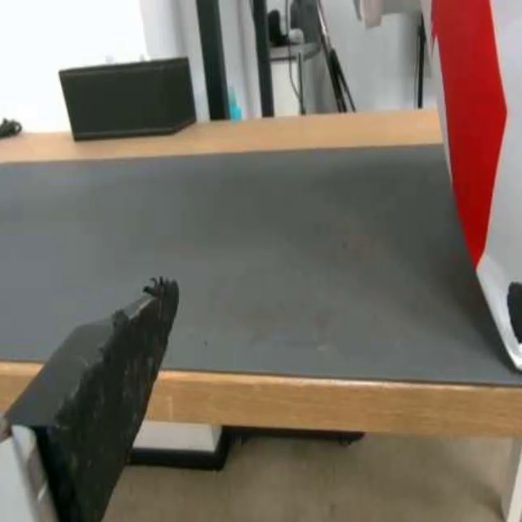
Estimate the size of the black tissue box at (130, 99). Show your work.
True size ≈ 22.8 cm
Edge pixels: (66, 106), (193, 93)
Apparent size = √((193 − 66)² + (106 − 93)²) = 128 px
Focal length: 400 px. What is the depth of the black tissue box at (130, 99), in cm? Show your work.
Depth = focal length × true size ÷ apparent size = 400 × 22.8 ÷ 128 = 71.2 cm
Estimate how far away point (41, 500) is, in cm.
6.8
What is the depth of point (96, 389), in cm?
8.4
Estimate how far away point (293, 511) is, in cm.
109.4
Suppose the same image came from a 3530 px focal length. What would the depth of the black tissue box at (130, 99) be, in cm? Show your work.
Depth = focal length × true size ÷ apparent size = 3530 × 22.8 ÷ 128 = 628.8 cm
